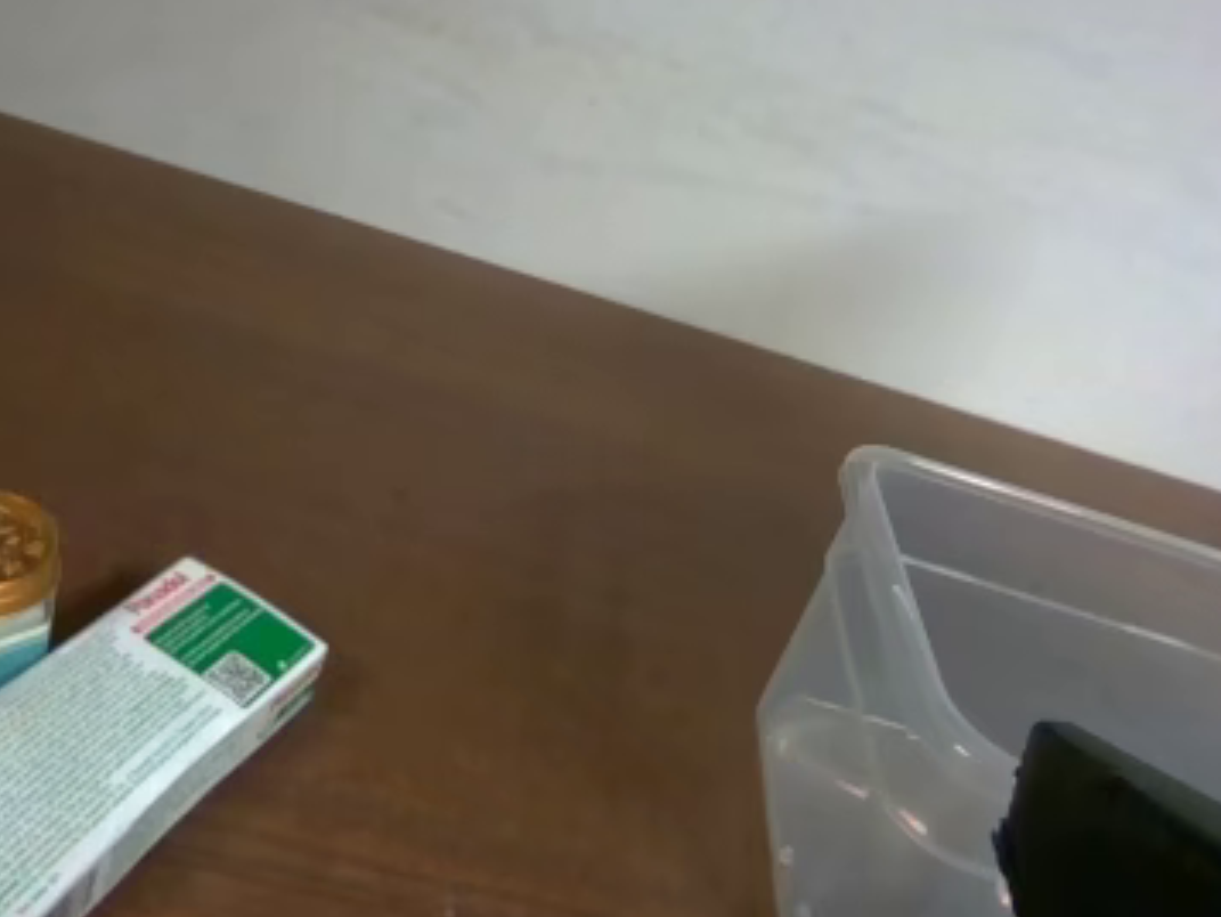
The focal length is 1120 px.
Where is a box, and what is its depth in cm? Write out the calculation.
Position in the image: (73, 768)
Edge pixels: (5, 692), (153, 844)
Size in the image = √((153 - 5)² + (844 - 692)²) = 212 px
Real size ≈ 5.0 cm
Depth = focal length × real size / size in the image = 1120 × 5.0 / 212 = 26.4 cm
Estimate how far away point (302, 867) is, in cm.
27.6
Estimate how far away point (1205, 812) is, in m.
0.07
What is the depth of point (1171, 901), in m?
0.07
